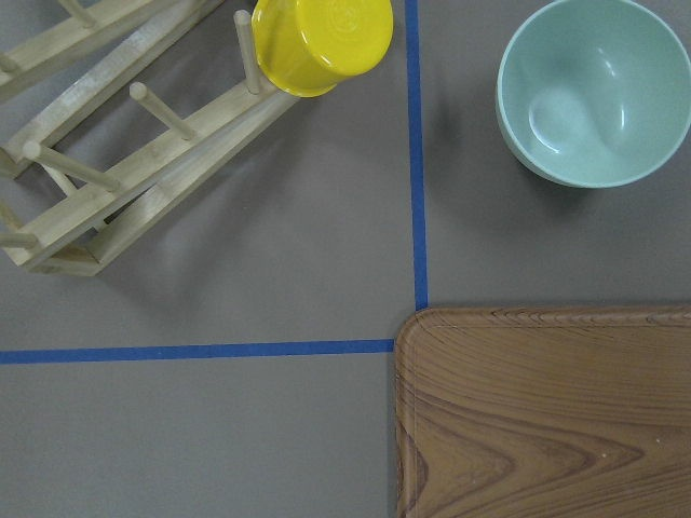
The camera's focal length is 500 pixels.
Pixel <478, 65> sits 40.0 centimetres from the camera.
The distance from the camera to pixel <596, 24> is 36.1 centimetres.
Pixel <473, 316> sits 37.8 centimetres from the camera.
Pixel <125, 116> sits 40.2 centimetres from the camera.
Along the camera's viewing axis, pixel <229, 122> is 33.9 centimetres out.
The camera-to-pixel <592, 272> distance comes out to 38.9 centimetres.
